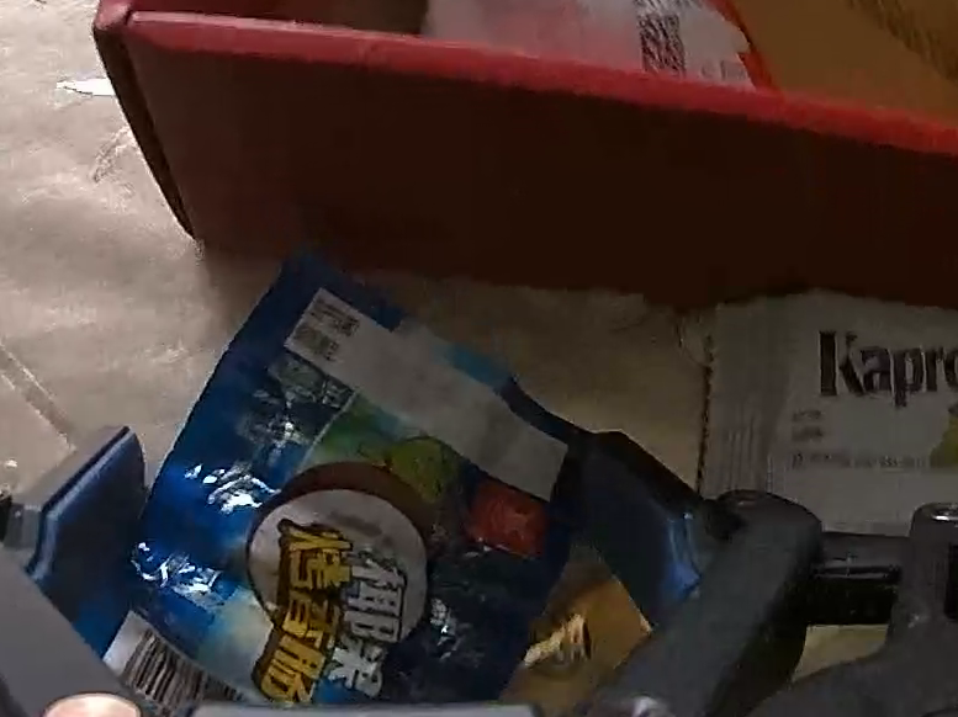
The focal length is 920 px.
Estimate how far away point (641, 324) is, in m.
0.165
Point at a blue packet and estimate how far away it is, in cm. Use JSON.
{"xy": [355, 527], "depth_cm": 13.0}
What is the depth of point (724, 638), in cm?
7.0
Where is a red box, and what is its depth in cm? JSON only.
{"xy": [287, 110], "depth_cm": 12.0}
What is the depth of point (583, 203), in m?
0.133
